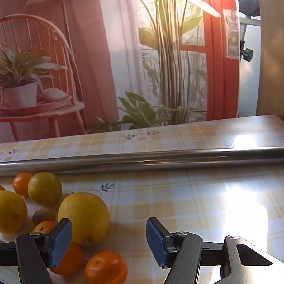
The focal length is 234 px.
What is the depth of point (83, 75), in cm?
68.2
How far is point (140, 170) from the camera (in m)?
0.334
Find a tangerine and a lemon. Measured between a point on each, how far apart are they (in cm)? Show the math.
Tangerine: at (106, 268), depth ≈ 19.2 cm
Lemon: at (84, 218), depth ≈ 22.5 cm
Difference across the image ≈ 4.4 cm
Depth difference = 22.5 − 19.2 = 3.3 cm
Total distance = √(difference across the image² + depth difference²) = √(4.4² + 3.3²) = 5.5 cm
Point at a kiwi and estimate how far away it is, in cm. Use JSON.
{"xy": [44, 215], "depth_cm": 27.1}
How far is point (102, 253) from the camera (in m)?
0.206
